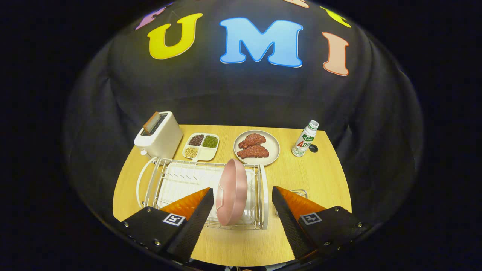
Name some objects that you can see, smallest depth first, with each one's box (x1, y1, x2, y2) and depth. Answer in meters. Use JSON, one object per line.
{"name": "bread slice", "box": [143, 111, 161, 135], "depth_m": 0.386}
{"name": "metal dish rack", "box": [136, 157, 269, 230], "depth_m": 0.400}
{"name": "white green bottle", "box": [291, 120, 319, 157], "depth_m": 0.416}
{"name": "white toaster", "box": [134, 111, 183, 159], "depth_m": 0.442}
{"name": "white divided plate", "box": [182, 133, 220, 162], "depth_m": 0.502}
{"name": "cooked steak", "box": [237, 145, 269, 159], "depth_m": 0.513}
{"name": "white divided plate", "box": [233, 130, 280, 166], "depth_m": 0.556}
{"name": "cooked steak", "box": [238, 133, 266, 149], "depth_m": 0.564}

